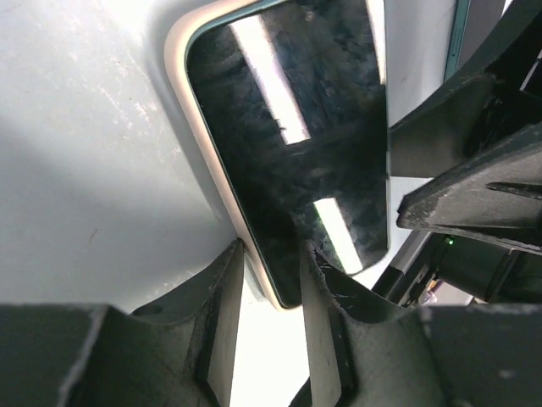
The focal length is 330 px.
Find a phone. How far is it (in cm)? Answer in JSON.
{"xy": [279, 86], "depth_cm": 11.1}
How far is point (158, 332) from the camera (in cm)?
4.5
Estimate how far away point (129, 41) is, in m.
0.091
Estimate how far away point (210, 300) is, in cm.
8.2
